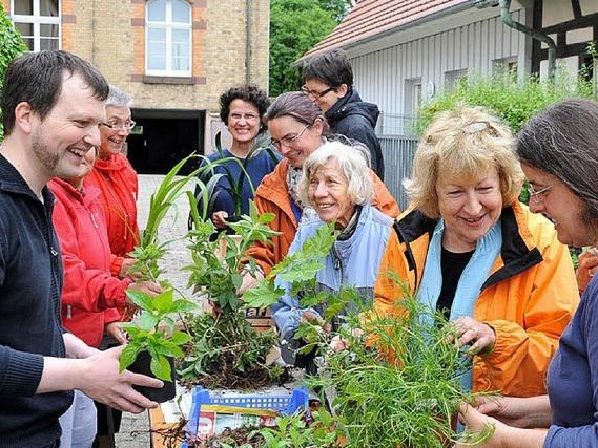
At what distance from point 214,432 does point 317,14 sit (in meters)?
38.9

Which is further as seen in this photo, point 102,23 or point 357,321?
point 102,23

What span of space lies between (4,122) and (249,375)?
123cm

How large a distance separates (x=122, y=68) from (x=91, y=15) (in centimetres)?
175

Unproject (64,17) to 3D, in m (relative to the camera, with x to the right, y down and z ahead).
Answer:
(-6.80, -6.01, 23.86)

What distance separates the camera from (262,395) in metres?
2.63

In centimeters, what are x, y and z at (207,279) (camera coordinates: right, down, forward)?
(-32, 19, 286)

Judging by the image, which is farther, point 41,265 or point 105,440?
point 105,440

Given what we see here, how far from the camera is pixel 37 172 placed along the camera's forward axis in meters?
2.03

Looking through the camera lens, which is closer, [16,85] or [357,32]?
[16,85]

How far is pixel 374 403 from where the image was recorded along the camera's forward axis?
1798 millimetres

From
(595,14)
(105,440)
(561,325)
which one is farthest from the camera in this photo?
(595,14)

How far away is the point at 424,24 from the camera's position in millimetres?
12158

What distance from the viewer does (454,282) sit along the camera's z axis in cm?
240

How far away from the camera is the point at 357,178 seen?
311cm

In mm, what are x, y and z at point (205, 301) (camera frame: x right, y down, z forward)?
(-382, 318, 3369)

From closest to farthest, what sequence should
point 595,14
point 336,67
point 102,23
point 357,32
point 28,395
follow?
1. point 28,395
2. point 336,67
3. point 595,14
4. point 357,32
5. point 102,23

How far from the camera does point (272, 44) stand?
39016 millimetres

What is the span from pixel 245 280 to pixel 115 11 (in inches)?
898

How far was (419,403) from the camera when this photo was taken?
1.77 metres

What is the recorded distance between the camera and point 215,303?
2880 millimetres

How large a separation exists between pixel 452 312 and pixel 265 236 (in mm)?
767

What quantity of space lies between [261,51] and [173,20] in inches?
110
